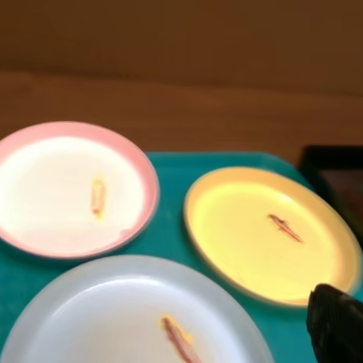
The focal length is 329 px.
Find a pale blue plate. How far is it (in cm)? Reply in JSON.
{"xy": [138, 317], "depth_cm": 26.7}
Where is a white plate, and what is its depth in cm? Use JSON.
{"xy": [66, 189], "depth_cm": 36.4}
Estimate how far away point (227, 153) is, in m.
0.45
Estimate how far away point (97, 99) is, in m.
0.54
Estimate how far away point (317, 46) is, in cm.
62.9
